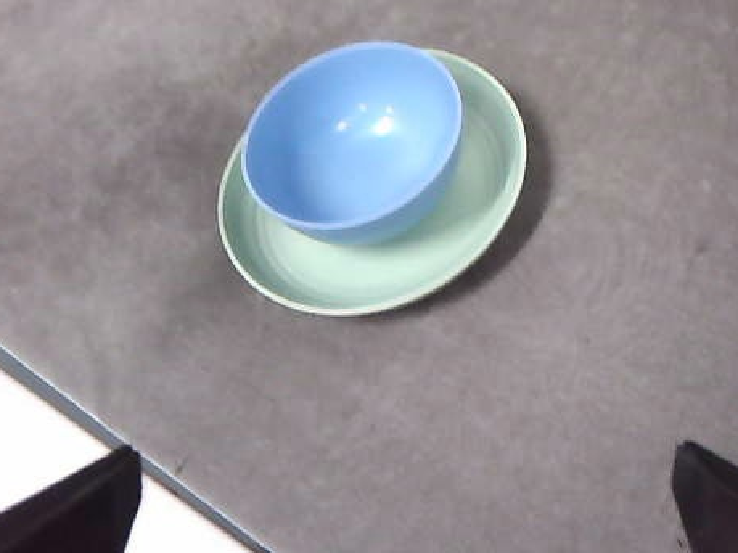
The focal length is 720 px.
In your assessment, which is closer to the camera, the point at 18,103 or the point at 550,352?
the point at 550,352

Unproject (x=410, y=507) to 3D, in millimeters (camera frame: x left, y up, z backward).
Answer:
(-21, -118, -367)

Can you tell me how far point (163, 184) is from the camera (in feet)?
1.763

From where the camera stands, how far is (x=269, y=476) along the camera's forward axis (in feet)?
1.310

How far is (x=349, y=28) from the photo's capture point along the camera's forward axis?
0.560m

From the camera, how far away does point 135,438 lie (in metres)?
0.438

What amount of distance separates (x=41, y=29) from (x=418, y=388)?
20.24 inches

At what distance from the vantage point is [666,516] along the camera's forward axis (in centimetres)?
32.8

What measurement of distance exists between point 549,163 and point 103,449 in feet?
1.050

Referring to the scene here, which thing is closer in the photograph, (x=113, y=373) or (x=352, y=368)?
(x=352, y=368)

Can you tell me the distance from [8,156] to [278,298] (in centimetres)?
31.1

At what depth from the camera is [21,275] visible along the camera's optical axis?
53.3cm

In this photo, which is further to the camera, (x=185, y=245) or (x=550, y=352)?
(x=185, y=245)

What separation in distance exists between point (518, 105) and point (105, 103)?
0.336 metres

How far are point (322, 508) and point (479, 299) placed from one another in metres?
0.143

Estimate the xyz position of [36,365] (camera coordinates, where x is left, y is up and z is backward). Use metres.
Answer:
(0.217, -0.059, -0.488)

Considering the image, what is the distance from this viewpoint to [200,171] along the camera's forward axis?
533 mm

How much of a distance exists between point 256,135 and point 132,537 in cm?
24.3

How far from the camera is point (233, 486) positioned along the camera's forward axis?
0.403 m

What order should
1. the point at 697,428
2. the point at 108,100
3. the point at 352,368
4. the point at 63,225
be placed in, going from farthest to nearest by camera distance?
the point at 108,100 → the point at 63,225 → the point at 352,368 → the point at 697,428

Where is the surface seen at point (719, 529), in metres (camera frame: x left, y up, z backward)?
(-0.051, -0.037, -0.102)

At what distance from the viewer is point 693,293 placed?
1.228 ft

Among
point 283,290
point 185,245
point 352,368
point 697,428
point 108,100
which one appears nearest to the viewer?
point 697,428
